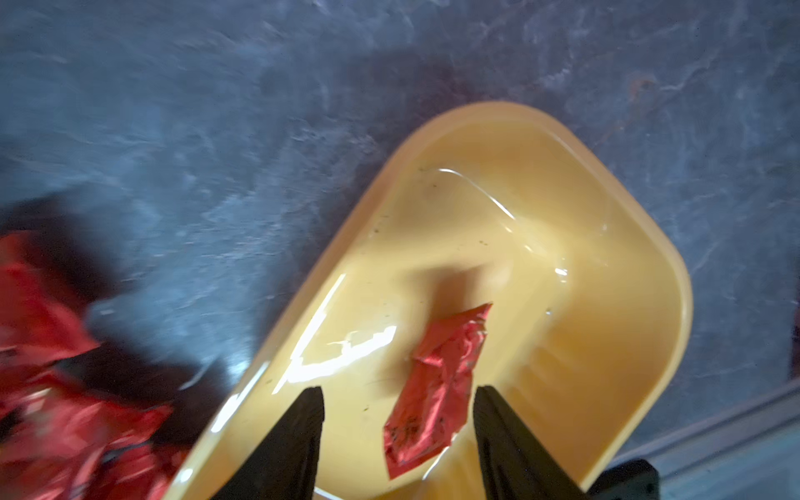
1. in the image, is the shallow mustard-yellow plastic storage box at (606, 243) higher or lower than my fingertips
higher
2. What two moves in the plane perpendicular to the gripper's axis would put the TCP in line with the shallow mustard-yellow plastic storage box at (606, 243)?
right by 10.4 cm, up by 2.7 cm
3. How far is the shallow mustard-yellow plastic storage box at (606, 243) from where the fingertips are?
12.5 cm
